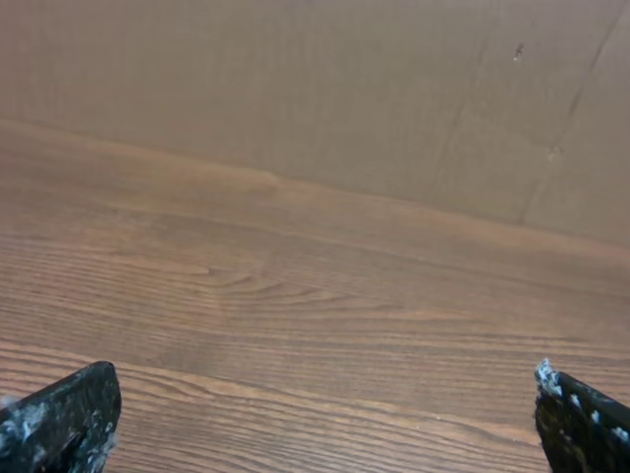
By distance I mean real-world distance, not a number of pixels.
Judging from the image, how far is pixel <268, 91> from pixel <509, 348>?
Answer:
429 mm.
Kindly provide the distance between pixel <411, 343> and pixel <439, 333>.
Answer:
35 mm.
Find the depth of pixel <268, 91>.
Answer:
575 mm.
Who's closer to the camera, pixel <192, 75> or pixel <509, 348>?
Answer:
Pixel <509, 348>.
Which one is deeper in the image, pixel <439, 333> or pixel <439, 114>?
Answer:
Pixel <439, 114>.
